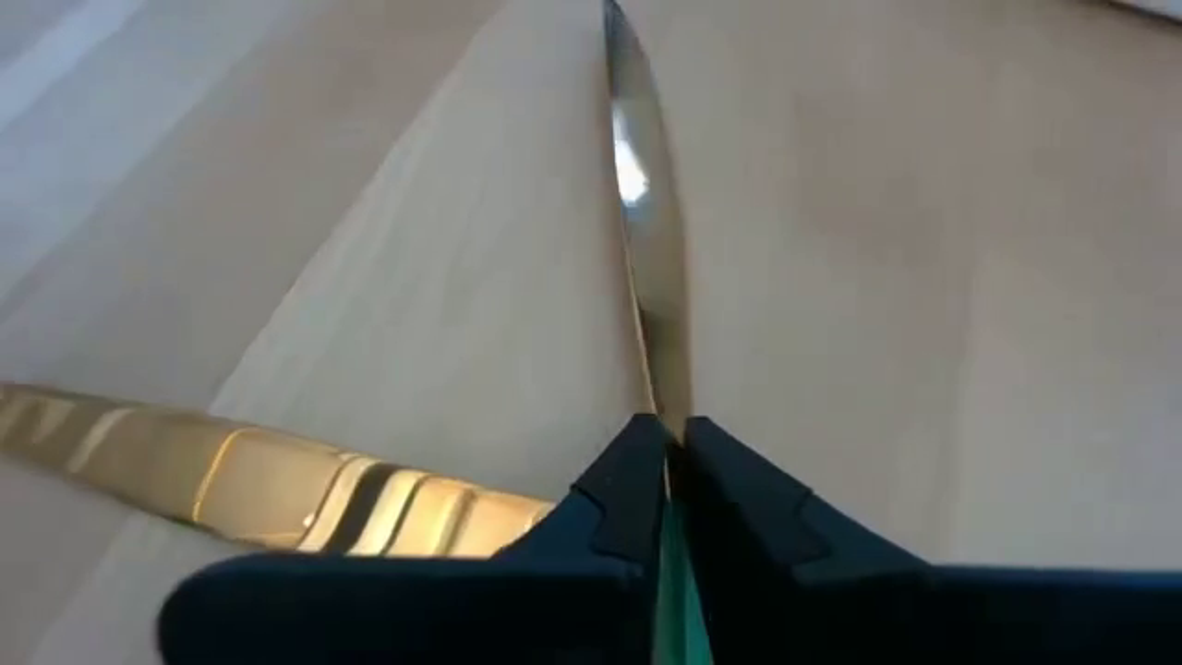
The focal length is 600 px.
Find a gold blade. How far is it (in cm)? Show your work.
Position in the image: (654, 241)
Endpoints: (623, 222), (680, 215)
Span in the image = √((680 − 623)² + (222 − 215)²) = 57 px
Actual span ≈ 1.3 cm
Distance from the camera = focal length × actual span / span in the image = 600 × 1.3 / 57 = 13.7 cm
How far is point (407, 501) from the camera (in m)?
0.103
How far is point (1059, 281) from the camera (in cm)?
13.8
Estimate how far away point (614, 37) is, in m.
0.153
